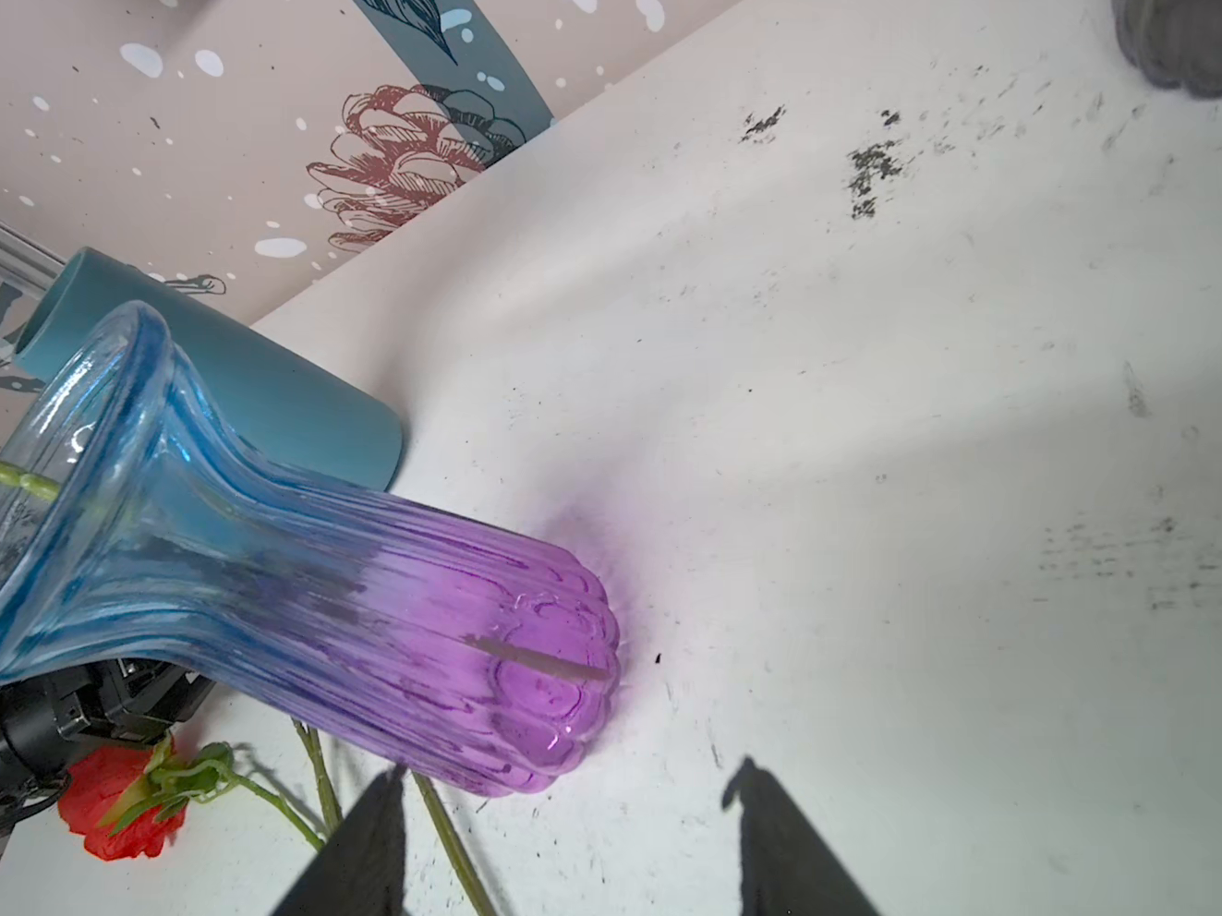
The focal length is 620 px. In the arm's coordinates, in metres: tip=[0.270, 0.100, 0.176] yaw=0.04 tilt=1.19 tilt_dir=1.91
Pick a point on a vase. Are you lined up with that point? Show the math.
Vase: pixel (418, 629)
Where the gripper would land, going straight down: (865, 863)
Gap right in the picture: about -0.097 m
Gap up in the picture: about 0.062 m
Picture right, in the arm's axes = (cos(yaw), sin(yaw)) = (cos(0.04), sin(0.04)) = (0.999, 0.040)
Picture up, in the arm's axes = (-sin(yaw), cos(yaw)) = (-0.040, 0.999)
Move = gap right * picture right + gap up * picture up = -0.097 * (0.999, 0.040) + 0.062 * (-0.040, 0.999) = (-0.099, 0.058) m
Target = tip + move = (0.270, 0.100) + (-0.099, 0.058) = (0.171, 0.158) m
Distance to move = sqrt((-0.099)^2 + 0.058^2) = 0.115 m
Lined up (within 0.02 m)? 0.115 >= 0.02, so no
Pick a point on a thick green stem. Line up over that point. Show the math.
Thick green stem: pixel (461, 863)
Where the gripper would land, going straight down: (865, 863)
Gap right in the picture: about -0.174 m
Gap up in the picture: about 0.008 m
Picture right, in the arm's axes = (cos(yaw), sin(yaw)) = (cos(0.04), sin(0.04)) = (0.999, 0.040)
Picture up, in the arm's axes = (-sin(yaw), cos(yaw)) = (-0.040, 0.999)
Move = gap right * picture right + gap up * picture up = -0.174 * (0.999, 0.040) + 0.008 * (-0.040, 0.999) = (-0.174, 0.001) m
Target = tip + move = (0.270, 0.100) + (-0.174, 0.001) = (0.096, 0.101) m
Distance to move = sqrt((-0.174)^2 + 0.001^2) = 0.174 m
Lined up to begin with (within 0.02 m)? 0.174 >= 0.02, so no
